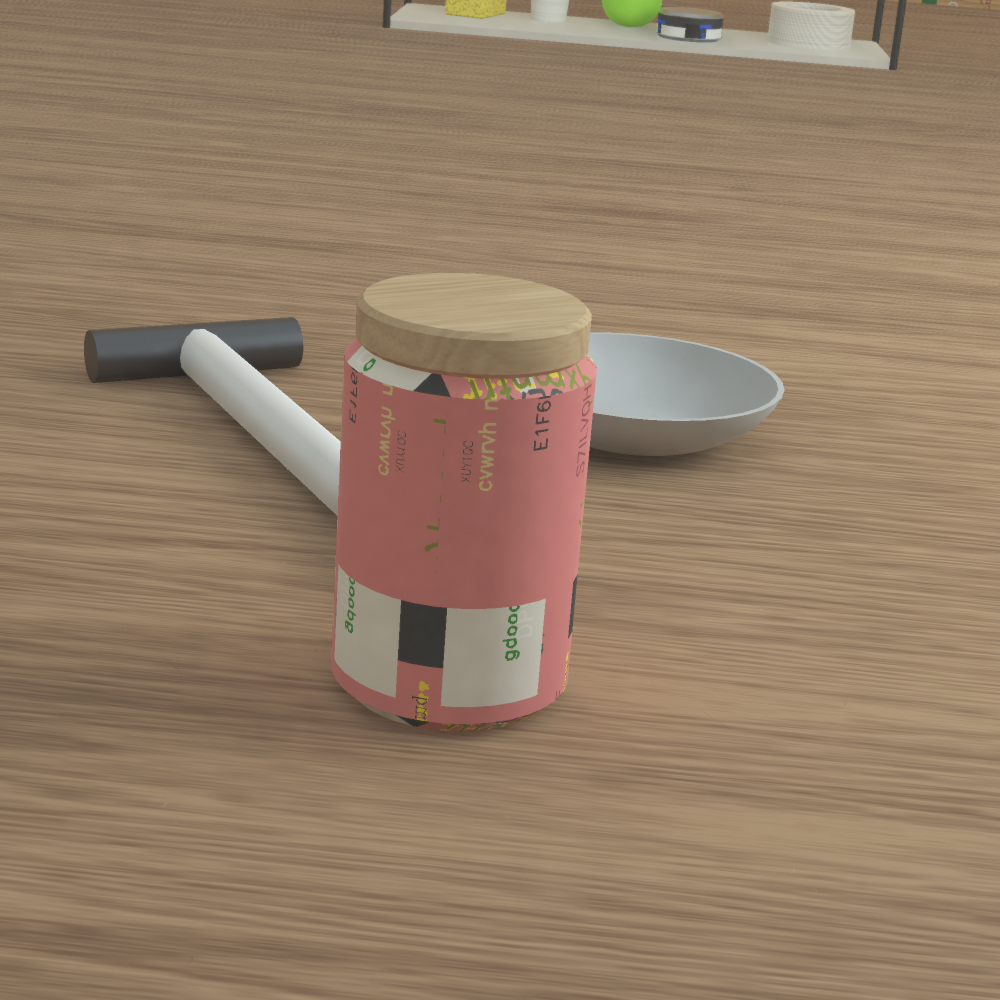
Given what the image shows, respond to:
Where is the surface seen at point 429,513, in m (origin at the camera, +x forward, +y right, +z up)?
(0.587, -0.022, -0.004)

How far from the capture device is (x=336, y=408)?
3.045 ft

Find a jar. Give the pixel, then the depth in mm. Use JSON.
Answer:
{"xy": [461, 498], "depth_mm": 584}

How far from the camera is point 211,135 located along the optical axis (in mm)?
1591

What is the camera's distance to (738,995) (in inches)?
19.44

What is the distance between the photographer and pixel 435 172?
1509 millimetres

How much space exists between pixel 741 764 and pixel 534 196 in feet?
2.95

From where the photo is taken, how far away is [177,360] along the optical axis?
944 mm

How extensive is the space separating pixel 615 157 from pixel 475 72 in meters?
0.48

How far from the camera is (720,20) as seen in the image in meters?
2.38

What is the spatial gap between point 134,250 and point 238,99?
617mm

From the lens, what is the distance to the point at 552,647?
62.2cm

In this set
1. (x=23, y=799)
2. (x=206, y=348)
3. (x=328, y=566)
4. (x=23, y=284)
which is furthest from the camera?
(x=23, y=284)

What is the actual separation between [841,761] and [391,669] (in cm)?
15.4

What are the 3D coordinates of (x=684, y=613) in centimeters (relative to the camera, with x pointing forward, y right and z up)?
(72.4, 7.2, -4.5)

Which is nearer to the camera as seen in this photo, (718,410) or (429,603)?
(429,603)

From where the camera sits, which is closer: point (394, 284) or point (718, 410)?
point (394, 284)

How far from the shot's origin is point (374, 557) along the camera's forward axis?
60.2 cm
